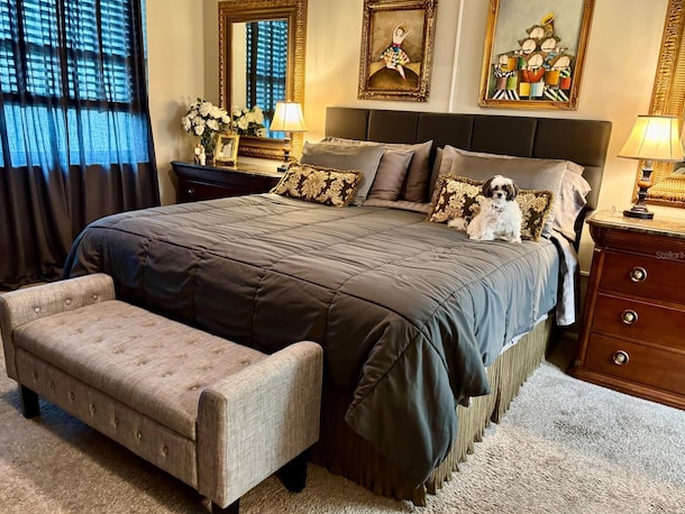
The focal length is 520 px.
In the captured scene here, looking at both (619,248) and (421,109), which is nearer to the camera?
(619,248)

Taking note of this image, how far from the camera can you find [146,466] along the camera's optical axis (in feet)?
6.21

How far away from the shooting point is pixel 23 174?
352cm

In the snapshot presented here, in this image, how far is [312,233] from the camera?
2337 mm

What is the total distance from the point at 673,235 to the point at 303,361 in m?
1.83

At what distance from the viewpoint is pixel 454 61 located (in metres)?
3.44

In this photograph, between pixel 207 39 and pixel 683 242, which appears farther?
pixel 207 39

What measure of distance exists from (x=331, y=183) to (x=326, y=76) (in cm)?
125

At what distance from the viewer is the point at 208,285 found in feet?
6.55

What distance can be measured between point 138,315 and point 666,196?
2.79m

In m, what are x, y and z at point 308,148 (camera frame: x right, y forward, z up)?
(-0.23, 3.55, 0.74)

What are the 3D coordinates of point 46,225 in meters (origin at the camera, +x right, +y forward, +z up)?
(-2.13, 3.72, 0.23)

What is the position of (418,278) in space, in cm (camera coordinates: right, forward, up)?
(26, 177, -7)

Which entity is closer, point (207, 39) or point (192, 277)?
point (192, 277)

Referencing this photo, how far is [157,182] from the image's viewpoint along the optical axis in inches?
173

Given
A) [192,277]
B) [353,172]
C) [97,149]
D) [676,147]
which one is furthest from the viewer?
[97,149]

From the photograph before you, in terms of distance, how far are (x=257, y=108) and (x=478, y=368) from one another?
3384 millimetres

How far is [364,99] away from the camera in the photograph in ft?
12.7

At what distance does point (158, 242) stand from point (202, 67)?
2.99 m

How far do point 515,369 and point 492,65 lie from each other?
76.4 inches

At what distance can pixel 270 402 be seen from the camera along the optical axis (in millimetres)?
1526

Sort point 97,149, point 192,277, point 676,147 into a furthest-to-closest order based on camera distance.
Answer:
point 97,149, point 676,147, point 192,277

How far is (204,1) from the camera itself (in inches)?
178
